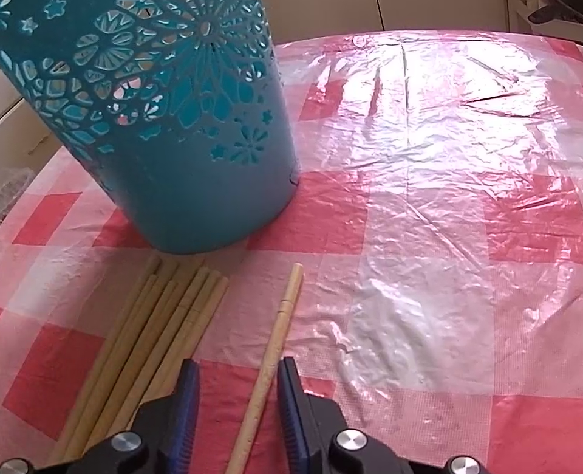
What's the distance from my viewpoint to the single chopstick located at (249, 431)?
roughly 12 centimeters
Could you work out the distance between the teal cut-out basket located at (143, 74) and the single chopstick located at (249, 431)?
roughly 13 centimeters
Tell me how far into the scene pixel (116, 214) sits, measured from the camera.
roughly 23 centimeters
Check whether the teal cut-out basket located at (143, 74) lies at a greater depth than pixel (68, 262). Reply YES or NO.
NO
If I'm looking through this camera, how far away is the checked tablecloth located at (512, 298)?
roughly 13 centimeters
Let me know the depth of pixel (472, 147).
roughly 19 centimeters
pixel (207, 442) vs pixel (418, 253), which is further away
pixel (418, 253)
